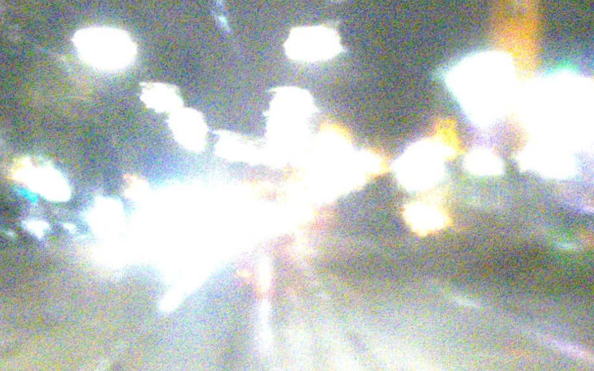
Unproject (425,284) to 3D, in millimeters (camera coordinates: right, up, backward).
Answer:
(3835, -2924, -65593)

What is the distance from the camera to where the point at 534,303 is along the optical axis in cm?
3740

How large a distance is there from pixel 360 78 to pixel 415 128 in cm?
218

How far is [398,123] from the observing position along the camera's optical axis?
6564 centimetres

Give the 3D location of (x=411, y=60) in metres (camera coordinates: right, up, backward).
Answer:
(3.41, 3.70, -65.60)

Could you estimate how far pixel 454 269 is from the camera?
65396mm

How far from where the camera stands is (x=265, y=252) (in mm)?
78569

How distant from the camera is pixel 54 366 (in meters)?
21.0

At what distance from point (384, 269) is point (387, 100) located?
16.4ft

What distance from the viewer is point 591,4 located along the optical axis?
3866 cm

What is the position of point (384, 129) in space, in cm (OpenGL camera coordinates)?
(261, 164, -6563)

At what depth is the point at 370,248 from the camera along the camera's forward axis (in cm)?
6554

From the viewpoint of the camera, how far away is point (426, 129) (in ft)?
215

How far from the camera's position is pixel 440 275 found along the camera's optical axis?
2580 inches
